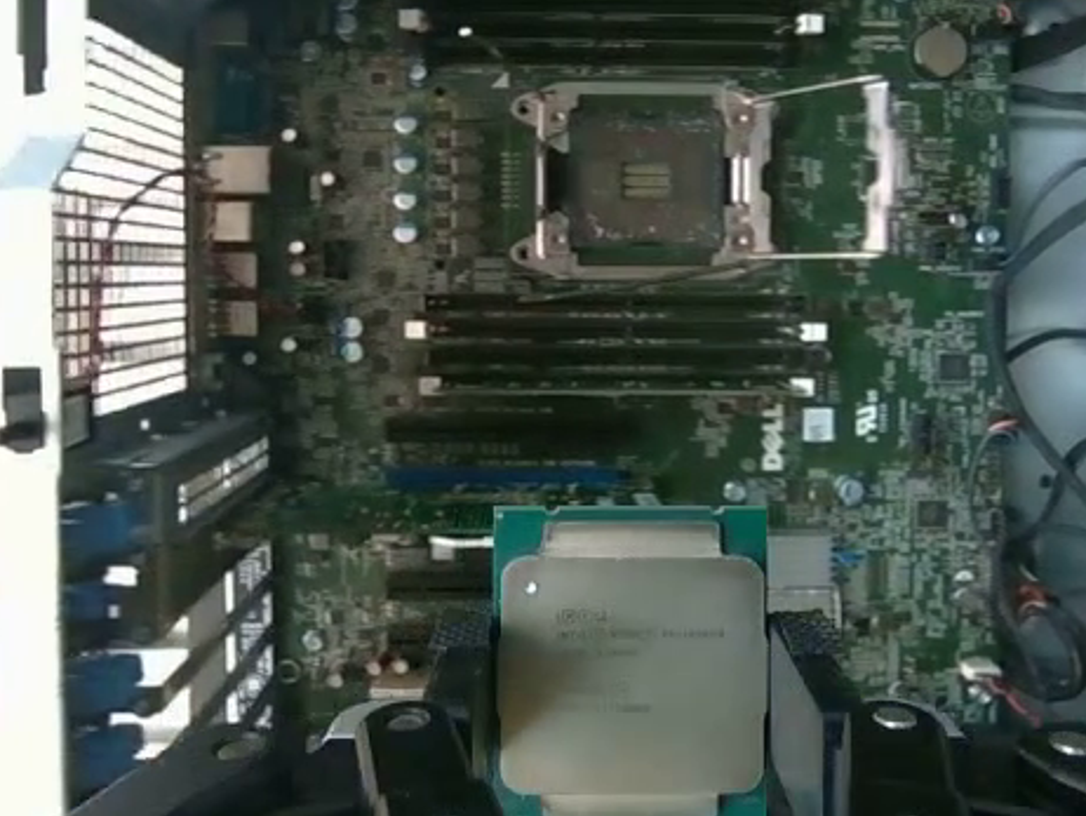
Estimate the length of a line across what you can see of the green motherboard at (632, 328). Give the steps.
Real size ~ 29.3 cm
Endpoints: (221, 335), (980, 323)
Apparent size = sqrt((980 - 221)**2 + (335 - 323)**2) = 759 px
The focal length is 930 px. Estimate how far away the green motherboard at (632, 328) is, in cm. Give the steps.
Distance from the camera = focal length * real size / apparent size = 930 * 29.3 / 759 = 35.9 cm
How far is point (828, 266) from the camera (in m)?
0.37
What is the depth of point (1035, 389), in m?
0.38
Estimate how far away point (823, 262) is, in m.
0.37
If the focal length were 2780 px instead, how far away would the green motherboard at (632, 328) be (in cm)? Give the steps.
Distance from the camera = focal length * real size / apparent size = 2780 * 29.3 / 759 = 107.3 cm
